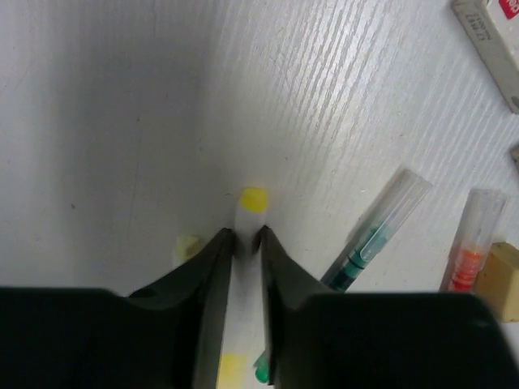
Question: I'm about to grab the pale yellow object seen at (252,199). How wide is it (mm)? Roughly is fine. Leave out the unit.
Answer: 12

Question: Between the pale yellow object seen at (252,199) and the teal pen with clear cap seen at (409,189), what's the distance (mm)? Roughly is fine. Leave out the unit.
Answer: 72

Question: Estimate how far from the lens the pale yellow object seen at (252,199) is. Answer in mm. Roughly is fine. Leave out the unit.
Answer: 141

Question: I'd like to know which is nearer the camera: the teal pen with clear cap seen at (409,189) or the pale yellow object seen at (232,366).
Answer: teal pen with clear cap

